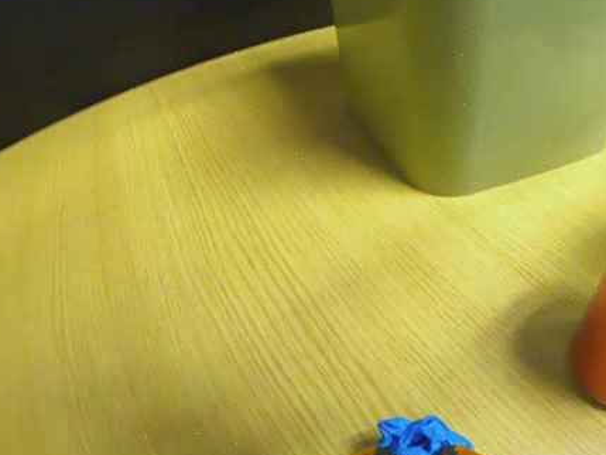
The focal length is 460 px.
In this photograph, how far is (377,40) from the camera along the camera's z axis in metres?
0.27

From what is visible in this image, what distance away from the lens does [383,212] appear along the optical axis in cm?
28.1

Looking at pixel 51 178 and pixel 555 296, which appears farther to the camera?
pixel 51 178

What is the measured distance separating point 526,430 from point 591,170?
22.6cm

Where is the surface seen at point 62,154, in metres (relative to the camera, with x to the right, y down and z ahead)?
(-0.264, -0.090, 0.437)

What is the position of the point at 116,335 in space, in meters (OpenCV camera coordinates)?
(-0.111, 0.067, 0.241)

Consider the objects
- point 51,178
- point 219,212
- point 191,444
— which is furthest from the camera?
point 51,178

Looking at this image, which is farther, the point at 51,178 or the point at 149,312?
the point at 51,178

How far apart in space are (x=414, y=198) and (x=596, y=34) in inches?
6.82

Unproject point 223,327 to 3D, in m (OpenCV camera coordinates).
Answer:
(-0.044, 0.058, 0.233)

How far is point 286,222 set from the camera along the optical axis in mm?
290

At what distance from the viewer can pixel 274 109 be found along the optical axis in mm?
422

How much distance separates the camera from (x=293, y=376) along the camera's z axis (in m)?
0.20

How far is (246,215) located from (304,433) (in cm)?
16.9

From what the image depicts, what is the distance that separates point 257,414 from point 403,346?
0.256 feet

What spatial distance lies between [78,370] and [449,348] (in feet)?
0.67

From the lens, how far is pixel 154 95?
1.662 feet

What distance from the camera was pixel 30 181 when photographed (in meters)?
0.41

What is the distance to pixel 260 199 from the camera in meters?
0.31

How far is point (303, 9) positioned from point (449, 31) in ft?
1.27

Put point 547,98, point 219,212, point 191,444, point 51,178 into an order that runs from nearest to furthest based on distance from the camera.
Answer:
point 191,444, point 547,98, point 219,212, point 51,178

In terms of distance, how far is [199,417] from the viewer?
19.3 centimetres
